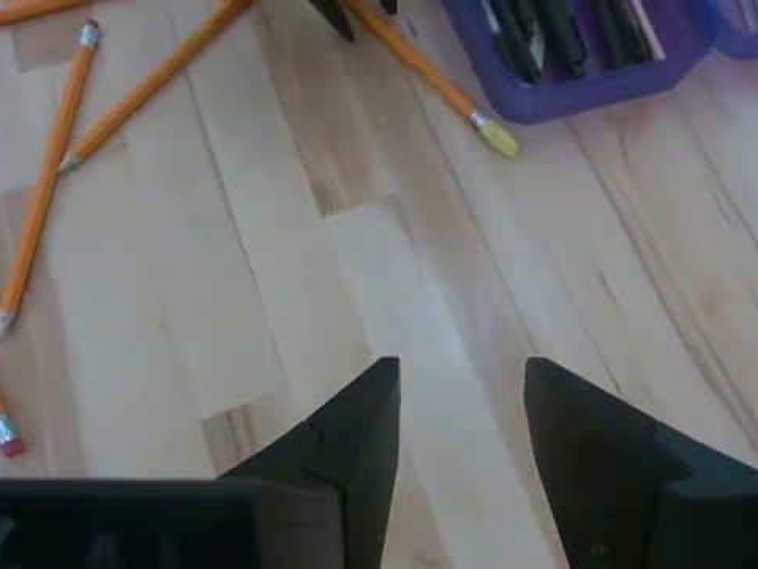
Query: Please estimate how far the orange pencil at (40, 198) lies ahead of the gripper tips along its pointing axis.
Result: 6.6 inches
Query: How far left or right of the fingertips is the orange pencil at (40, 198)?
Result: 8.1 inches to the left
